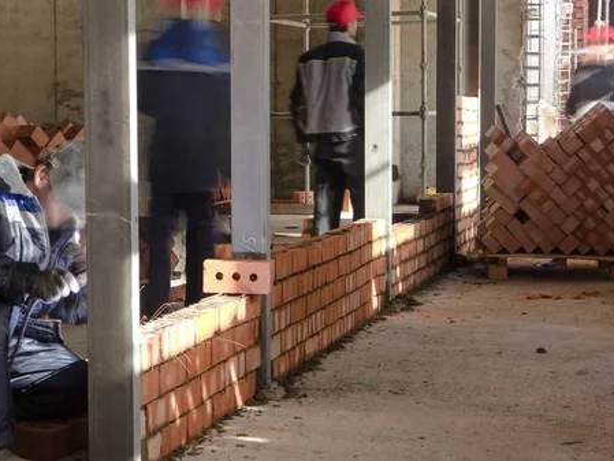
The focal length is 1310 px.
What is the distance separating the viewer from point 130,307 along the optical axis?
491 centimetres

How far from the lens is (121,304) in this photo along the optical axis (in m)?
4.91

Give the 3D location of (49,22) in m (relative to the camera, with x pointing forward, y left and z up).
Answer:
(19.48, 3.81, 3.08)

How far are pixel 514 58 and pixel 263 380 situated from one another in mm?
12360

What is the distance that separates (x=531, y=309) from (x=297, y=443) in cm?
463

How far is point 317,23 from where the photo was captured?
17766 mm

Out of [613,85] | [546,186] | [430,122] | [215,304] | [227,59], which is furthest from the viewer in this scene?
[613,85]

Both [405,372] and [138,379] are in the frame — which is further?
[405,372]

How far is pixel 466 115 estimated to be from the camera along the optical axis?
13.1 m

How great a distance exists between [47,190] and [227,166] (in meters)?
2.26

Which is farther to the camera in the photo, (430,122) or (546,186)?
(430,122)

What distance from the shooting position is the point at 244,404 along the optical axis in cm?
641

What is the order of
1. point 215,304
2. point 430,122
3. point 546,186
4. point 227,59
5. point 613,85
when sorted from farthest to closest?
point 613,85 > point 430,122 > point 546,186 > point 227,59 > point 215,304

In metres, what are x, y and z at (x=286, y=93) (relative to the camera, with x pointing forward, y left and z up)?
(18.64, 0.29, 1.94)

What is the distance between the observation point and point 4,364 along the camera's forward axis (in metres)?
4.93

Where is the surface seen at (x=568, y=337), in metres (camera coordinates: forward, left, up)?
(8.65, -1.72, -0.70)

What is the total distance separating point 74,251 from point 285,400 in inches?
58.2

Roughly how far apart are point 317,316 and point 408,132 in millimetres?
11464

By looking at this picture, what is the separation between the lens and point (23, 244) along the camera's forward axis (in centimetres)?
507

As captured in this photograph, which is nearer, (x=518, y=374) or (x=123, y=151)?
(x=123, y=151)

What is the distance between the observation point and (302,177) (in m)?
18.9

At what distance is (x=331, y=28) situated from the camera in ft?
32.4

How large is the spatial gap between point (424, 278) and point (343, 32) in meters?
2.57
